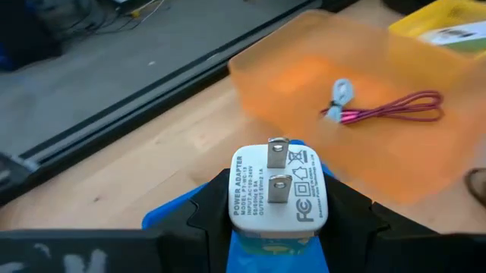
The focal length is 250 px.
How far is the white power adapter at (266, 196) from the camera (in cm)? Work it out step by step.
Actual size ≈ 3.1 cm
Opposite edges: (228, 196), (326, 196)
Apparent size = 326 − 228 = 98 px
Distance from the camera = focal length × actual size / apparent size = 250 × 3.1 / 98 = 7.9 cm
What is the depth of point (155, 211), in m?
0.185
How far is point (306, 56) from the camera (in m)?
0.402
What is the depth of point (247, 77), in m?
0.278
